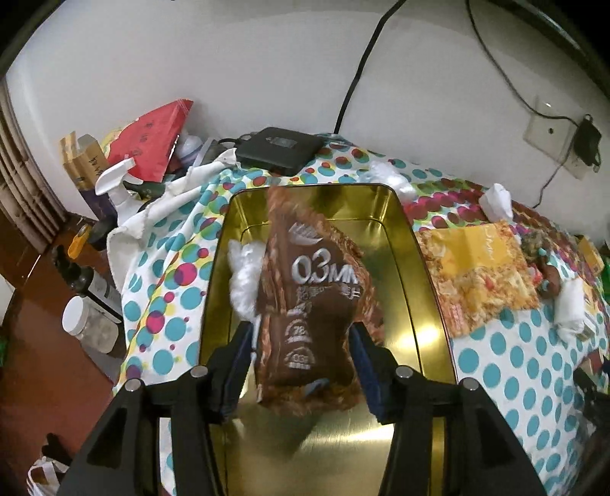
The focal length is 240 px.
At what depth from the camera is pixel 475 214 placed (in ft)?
0.839

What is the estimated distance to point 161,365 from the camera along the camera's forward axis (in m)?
0.170

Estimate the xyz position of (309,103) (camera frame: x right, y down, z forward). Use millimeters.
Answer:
(12, -255, 310)

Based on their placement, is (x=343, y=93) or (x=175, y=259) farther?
(x=343, y=93)

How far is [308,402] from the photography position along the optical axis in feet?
0.362

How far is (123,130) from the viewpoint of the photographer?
0.335 metres

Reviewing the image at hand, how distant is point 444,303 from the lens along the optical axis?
0.179 metres

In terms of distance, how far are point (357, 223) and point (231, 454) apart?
246 millimetres

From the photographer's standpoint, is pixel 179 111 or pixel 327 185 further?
pixel 179 111

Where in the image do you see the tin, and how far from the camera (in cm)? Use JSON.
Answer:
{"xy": [412, 267], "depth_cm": 17.4}

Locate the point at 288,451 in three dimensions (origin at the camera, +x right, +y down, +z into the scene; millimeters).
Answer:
(-9, 138, 132)

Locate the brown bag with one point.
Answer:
(309, 305)

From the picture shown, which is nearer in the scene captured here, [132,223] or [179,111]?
[132,223]

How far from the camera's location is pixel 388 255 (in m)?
0.217

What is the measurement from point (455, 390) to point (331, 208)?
7.82 inches

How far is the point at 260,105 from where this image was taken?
33.3 cm

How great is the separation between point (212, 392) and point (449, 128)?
40.0 centimetres

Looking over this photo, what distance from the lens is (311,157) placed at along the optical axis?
1.039 feet
